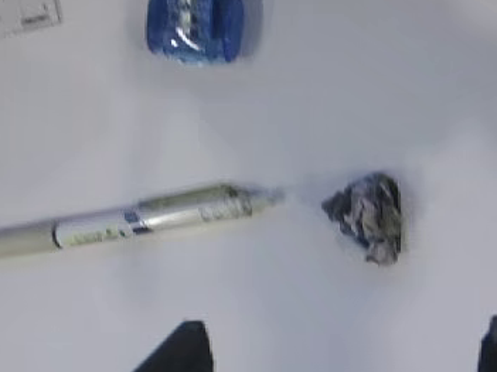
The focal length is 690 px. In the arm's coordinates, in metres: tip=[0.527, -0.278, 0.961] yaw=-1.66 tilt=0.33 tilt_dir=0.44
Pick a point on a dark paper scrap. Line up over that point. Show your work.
Dark paper scrap: pixel (367, 214)
Where the gripper would land: (400, 203)
Error right in the image ~ -0.012 m
Error up in the image ~ -0.003 m
Image right, in the arm's axes = (cos(yaw), sin(yaw)) = (cos(-1.66), sin(-1.66)) = (-0.089, -0.996)
Image up, in the arm's axes = (-sin(yaw), cos(yaw)) = (0.996, -0.089)
Move = error right * image right + error up * image up = -0.012 * (-0.089, -0.996) + (-0.003) * (0.996, -0.089) = (-0.002, 0.012) m
New position = tip + move = (0.527, -0.278) + (-0.002, 0.012) = (0.525, -0.266) m
Length of the move = sqrt((-0.002)**2 + 0.012**2) = 0.012 m
Lined up before the move (within 0.02 m)? 0.012 < 0.02, so yes
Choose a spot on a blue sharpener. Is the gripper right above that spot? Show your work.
Blue sharpener: pixel (193, 13)
Where the gripper would land: (400, 203)
Error right in the image ~ -0.082 m
Error up in the image ~ 0.074 m
Image right, in the arm's axes = (cos(yaw), sin(yaw)) = (cos(-1.66), sin(-1.66)) = (-0.089, -0.996)
Image up, in the arm's axes = (-sin(yaw), cos(yaw)) = (0.996, -0.089)
Move = error right * image right + error up * image up = -0.082 * (-0.089, -0.996) + 0.074 * (0.996, -0.089) = (0.081, 0.075) m
New position = tip + move = (0.527, -0.278) + (0.081, 0.075) = (0.608, -0.203) m
Length of the move = sqrt(0.081**2 + 0.075**2) = 0.110 m
Lined up (within 0.02 m)? 0.110 >= 0.02, so no
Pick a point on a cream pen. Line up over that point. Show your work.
Cream pen: pixel (116, 224)
Where the gripper would land: (400, 203)
Error right in the image ~ -0.118 m
Error up in the image ~ -0.012 m
Image right, in the arm's axes = (cos(yaw), sin(yaw)) = (cos(-1.66), sin(-1.66)) = (-0.089, -0.996)
Image up, in the arm's axes = (-sin(yaw), cos(yaw)) = (0.996, -0.089)
Move = error right * image right + error up * image up = -0.118 * (-0.089, -0.996) + (-0.012) * (0.996, -0.089) = (-0.001, 0.119) m
New position = tip + move = (0.527, -0.278) + (-0.001, 0.119) = (0.526, -0.159) m
Length of the move = sqrt((-0.001)**2 + 0.119**2) = 0.119 m
Lined up before the move (within 0.02 m)? 0.119 >= 0.02, so no
